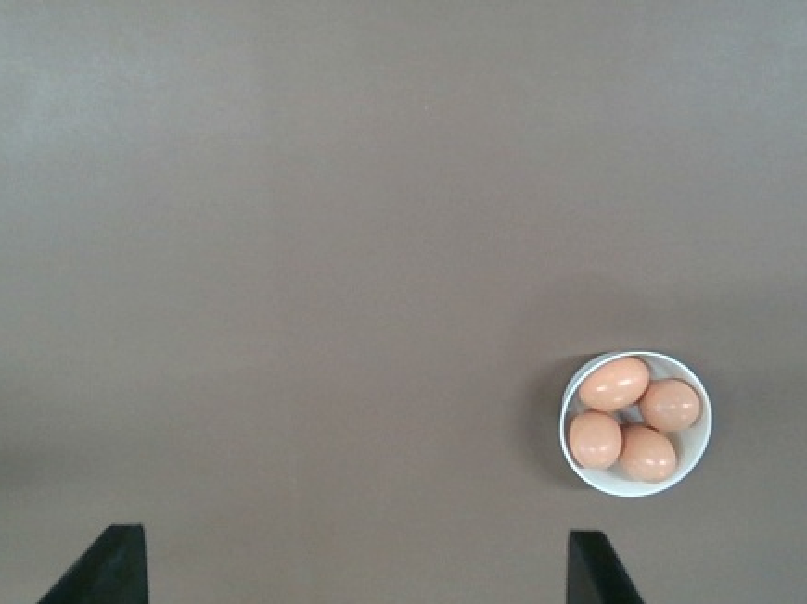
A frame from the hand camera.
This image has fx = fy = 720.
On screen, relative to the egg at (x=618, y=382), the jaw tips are lower.
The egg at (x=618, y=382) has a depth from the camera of 21.9 inches.
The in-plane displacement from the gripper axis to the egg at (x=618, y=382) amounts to 6.9 inches to the right and 2.4 inches down.
